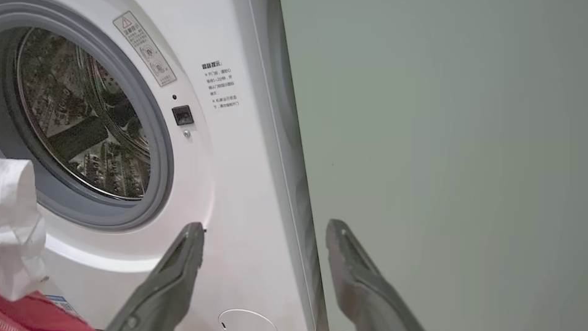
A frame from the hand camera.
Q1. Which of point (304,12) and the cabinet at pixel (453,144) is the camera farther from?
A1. the cabinet at pixel (453,144)

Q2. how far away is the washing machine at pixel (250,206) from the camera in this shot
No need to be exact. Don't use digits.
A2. three hundred eighty-two millimetres

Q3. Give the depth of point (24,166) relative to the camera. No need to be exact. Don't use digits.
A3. two hundred twenty-two millimetres

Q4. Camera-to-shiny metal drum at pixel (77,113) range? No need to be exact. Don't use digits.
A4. six hundred thirty-eight millimetres

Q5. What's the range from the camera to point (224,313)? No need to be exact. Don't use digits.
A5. five hundred eleven millimetres

